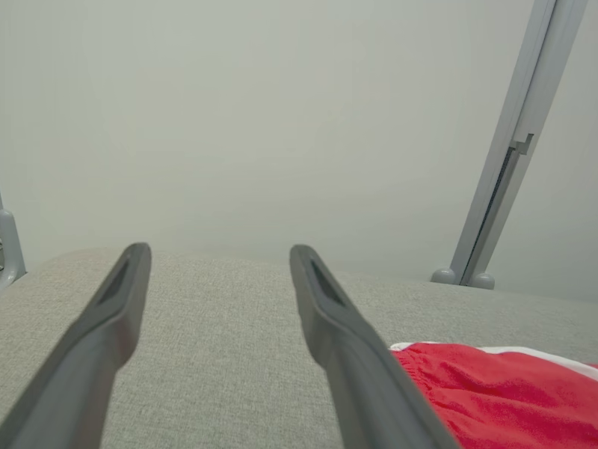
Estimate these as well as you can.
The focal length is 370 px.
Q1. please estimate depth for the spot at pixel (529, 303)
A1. Roughly 44cm from the viewpoint.

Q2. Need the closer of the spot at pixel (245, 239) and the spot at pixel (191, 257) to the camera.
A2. The spot at pixel (191, 257) is closer.

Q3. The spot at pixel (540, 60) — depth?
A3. The spot at pixel (540, 60) sits about 62cm away.

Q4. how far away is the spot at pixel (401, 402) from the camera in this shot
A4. Looks like 7cm.

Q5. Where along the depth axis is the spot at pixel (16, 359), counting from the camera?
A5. Maybe 25cm.

